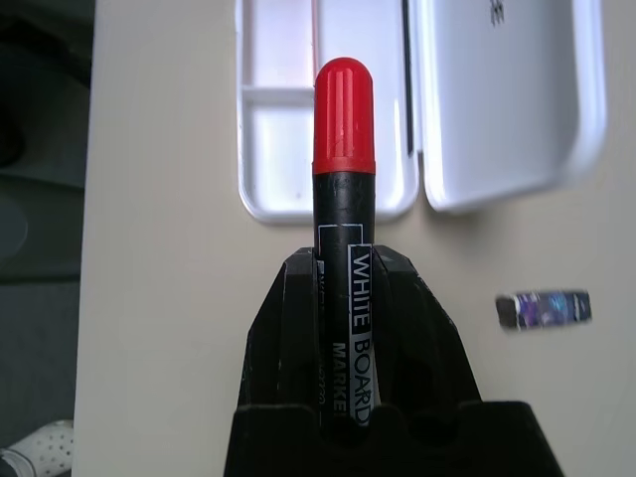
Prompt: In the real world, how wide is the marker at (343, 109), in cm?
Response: Around 1.6 centimetres, I'd say.

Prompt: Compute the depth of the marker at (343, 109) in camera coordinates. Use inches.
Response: The depth is 4.3 inches.

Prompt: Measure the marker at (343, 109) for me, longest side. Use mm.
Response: It comes to about 102 millimetres.

